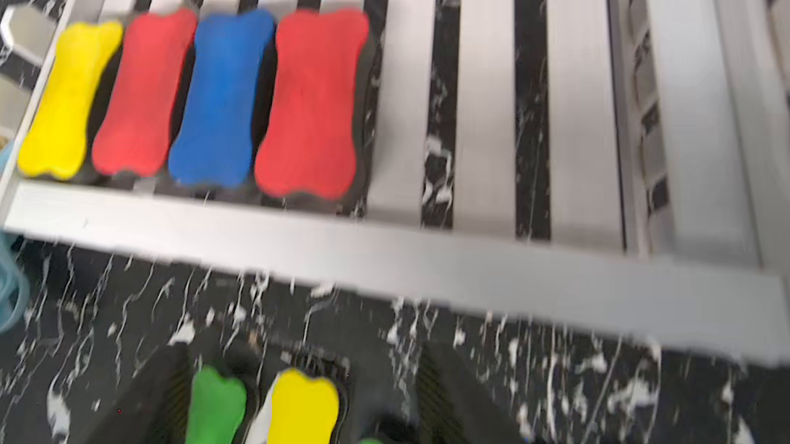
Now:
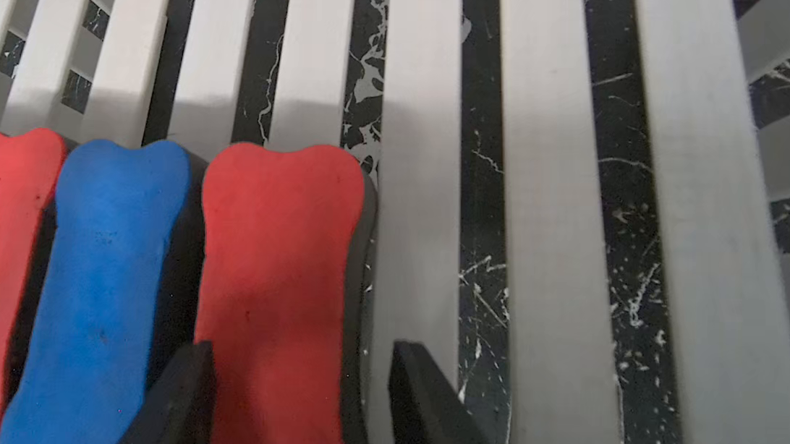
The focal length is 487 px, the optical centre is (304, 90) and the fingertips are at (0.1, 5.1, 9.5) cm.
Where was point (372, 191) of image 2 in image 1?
[377, 43]
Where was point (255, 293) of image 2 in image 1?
[306, 82]
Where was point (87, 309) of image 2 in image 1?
[216, 93]
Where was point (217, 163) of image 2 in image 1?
[285, 21]
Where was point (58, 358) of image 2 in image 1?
[202, 117]
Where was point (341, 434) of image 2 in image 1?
[352, 145]
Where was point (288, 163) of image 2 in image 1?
[326, 18]
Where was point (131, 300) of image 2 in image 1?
[240, 87]
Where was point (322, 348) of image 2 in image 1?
[342, 106]
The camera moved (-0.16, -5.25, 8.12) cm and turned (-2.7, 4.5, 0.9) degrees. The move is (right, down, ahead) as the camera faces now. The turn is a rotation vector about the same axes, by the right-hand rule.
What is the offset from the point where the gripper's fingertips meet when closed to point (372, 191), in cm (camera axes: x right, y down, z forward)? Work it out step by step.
Match in image 1: (377, 43)
Lens distortion: small
With the camera's turn undone = (377, 43) rotated by (2.7, -4.5, -0.9) degrees = (338, 19)
Parallax in y = 19 − 191 = -172 px
Pixels from centre = 19 − 90 = -71 px
Depth = (focal length × move down − pixels from centre × move ahead) ÷ parallax = (487 × (-5.25) − (-71) × 8.12) ÷ (-172) = (-2556.75 − (-576.52)) ÷ (-172) = -1980.23 ÷ (-172) = 11.5 cm
Right of the camera ≈ 1.6 cm
Down from the camera ≈ 2.2 cm
Offset = (right, down, depth) − fingertips = (1.6, 2.2, 11.5) − (0.1, 5.1, 9.5) = (1.5, -2.9, 2.0) cm
Is that point where the fingertips would close? no
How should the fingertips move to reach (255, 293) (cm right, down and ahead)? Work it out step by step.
Match in image 1: (306, 82)
Lens distortion: small
With the camera's turn undone = (306, 82) rotated by (2.7, -4.5, -0.9) degrees = (267, 59)
Parallax in y = 59 − 293 = -234 px
Pixels from centre = 59 − 90 = -31 px
Depth = (focal length × move down − pixels from centre × move ahead) ÷ parallax = (487 × (-5.25) − (-31) × 8.12) ÷ (-234) = (-2556.75 − (-251.72)) ÷ (-234) = -2305.03 ÷ (-234) = 9.9 cm
Right of the camera ≈ -1.0 cm
Down from the camera ≈ 3.9 cm
Offset = (right, down, depth) − fingertips = (-1.0, 3.9, 9.9) − (0.1, 5.1, 9.5) = (-1.1, -1.2, 0.4) cm
Is that point where the fingertips would close? maybe
